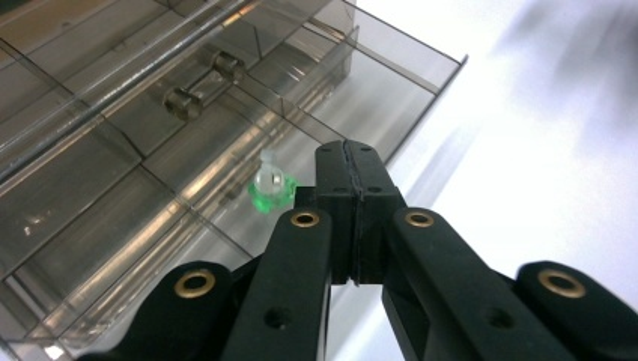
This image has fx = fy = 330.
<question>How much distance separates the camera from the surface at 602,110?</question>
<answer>about 23.3 centimeters</answer>
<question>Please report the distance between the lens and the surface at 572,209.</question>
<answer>about 19.6 centimeters</answer>
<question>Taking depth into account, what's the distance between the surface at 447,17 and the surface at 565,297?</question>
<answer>about 28.8 centimeters</answer>
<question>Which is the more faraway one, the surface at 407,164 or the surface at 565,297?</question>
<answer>the surface at 407,164</answer>
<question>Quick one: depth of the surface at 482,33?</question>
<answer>about 27.3 centimeters</answer>
